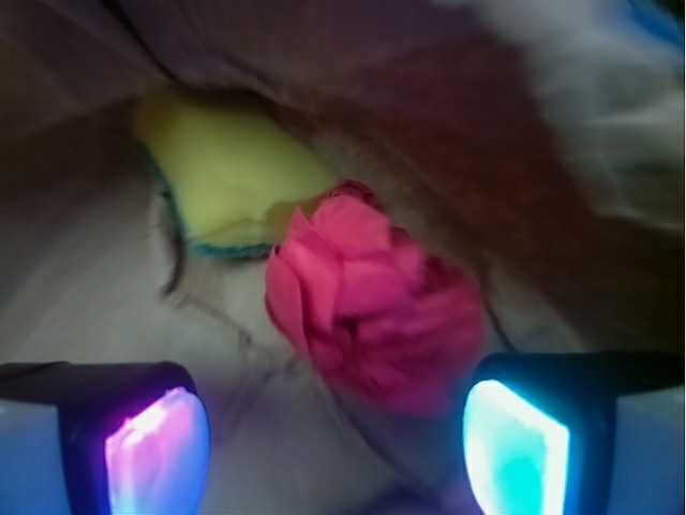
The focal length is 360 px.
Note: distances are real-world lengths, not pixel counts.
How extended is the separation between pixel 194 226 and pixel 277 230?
2.2 cm

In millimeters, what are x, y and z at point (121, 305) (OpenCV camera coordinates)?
(-63, 13, 107)

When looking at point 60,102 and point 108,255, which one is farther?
point 108,255

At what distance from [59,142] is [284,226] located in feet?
0.237

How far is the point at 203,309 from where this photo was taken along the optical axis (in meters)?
0.109

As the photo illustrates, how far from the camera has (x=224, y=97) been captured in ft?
0.311

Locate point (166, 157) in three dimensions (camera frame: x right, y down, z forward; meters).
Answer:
(-0.044, -0.029, 0.096)

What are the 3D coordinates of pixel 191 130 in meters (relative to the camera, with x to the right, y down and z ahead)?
(-0.036, -0.035, 0.093)

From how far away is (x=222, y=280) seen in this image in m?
0.112

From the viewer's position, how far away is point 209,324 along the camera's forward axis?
0.357 ft

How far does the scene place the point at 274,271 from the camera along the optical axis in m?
0.083

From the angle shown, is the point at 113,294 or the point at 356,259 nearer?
the point at 356,259

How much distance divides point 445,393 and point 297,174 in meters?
0.069

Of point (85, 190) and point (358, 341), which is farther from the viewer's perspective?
point (85, 190)

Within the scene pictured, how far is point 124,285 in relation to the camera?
0.109 metres

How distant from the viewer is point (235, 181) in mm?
91

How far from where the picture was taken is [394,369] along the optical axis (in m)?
0.087

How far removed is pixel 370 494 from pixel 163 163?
112 mm

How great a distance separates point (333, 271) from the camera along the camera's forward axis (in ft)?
0.254

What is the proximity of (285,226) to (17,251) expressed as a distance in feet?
0.286

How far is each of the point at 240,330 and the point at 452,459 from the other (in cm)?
7.3
